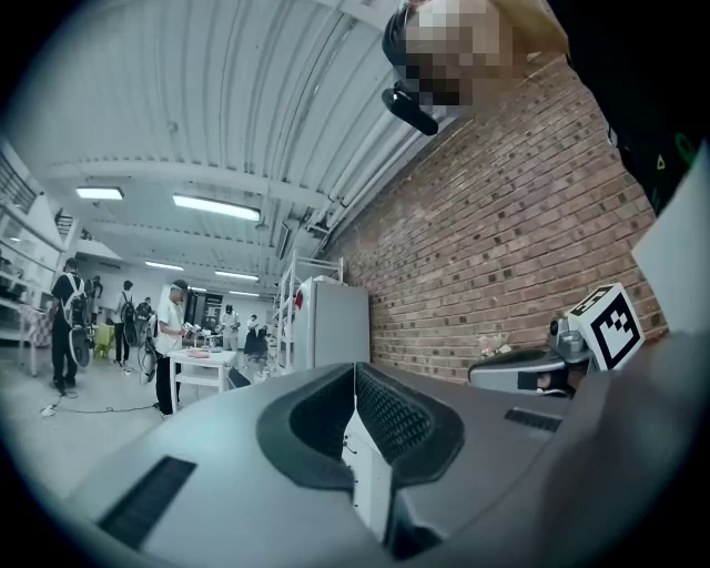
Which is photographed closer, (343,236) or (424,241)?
(424,241)

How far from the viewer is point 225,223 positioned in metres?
2.66

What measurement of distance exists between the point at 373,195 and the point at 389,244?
0.80m

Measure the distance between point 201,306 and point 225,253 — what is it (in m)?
1.62

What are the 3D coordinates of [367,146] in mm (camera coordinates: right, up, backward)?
(126, 1174, -1218)

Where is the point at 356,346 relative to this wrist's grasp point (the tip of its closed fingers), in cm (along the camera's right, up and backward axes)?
(2.1, -50.0, -126.7)

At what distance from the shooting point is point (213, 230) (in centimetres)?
279.8

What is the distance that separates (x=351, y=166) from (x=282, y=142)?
0.87 m

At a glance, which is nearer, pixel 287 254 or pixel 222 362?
pixel 222 362

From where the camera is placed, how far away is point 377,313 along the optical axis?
1.54 meters

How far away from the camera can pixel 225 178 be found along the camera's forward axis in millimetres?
1606

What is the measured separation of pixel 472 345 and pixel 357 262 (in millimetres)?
1493

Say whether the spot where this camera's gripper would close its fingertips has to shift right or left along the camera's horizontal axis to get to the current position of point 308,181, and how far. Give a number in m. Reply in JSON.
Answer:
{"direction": "left", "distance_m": 0.611}

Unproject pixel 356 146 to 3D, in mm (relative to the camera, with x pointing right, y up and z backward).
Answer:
(38, 1511, -1572)

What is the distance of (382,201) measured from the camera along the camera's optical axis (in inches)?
67.06

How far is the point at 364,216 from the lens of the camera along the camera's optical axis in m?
2.01

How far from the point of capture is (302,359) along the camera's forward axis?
4.120ft

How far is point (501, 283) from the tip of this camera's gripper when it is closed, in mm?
917

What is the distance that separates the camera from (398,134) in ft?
3.57

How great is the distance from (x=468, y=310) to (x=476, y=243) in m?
0.38

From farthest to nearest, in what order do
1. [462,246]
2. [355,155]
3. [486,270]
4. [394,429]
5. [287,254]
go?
[287,254], [355,155], [462,246], [486,270], [394,429]

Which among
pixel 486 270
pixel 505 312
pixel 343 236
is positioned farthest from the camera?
pixel 343 236

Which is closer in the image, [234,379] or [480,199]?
[480,199]

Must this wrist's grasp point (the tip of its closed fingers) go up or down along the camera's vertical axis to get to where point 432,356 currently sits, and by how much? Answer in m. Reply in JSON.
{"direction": "down", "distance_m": 0.423}

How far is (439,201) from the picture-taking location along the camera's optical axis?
41.34 inches

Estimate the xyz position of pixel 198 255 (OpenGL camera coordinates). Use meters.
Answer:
(-3.918, 0.670, -3.314)

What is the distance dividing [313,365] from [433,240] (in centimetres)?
125.1
